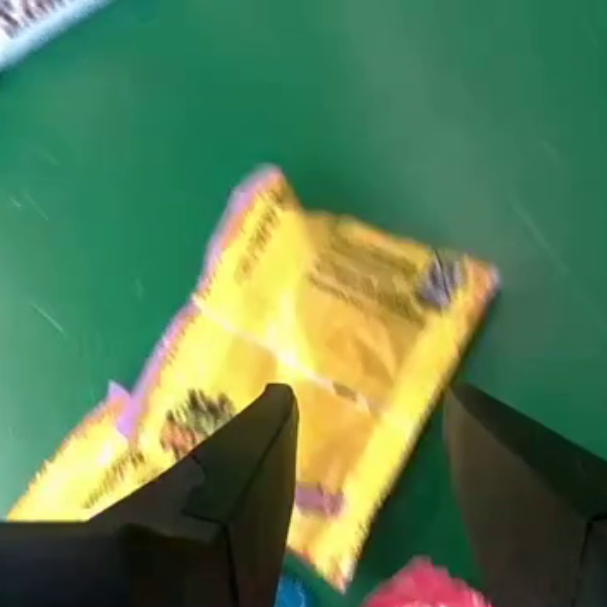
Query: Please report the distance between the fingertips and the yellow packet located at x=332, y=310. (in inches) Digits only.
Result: 1.3
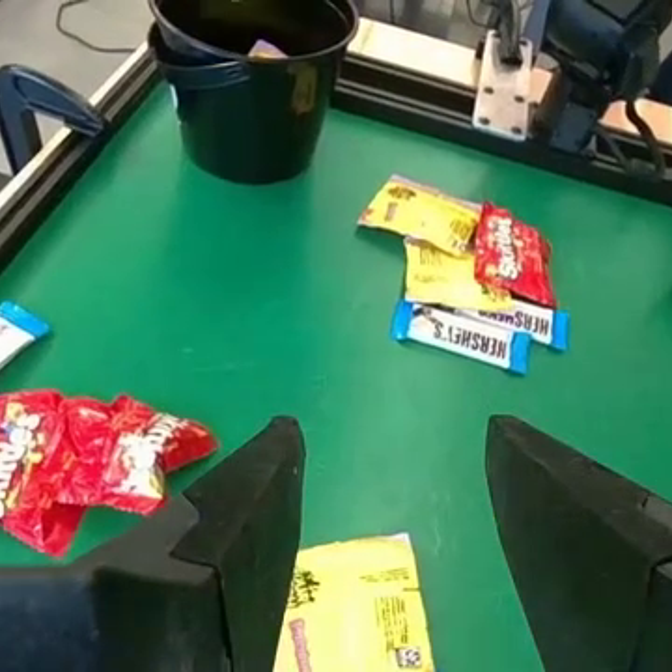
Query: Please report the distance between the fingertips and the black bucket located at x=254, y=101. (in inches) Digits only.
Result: 13.8
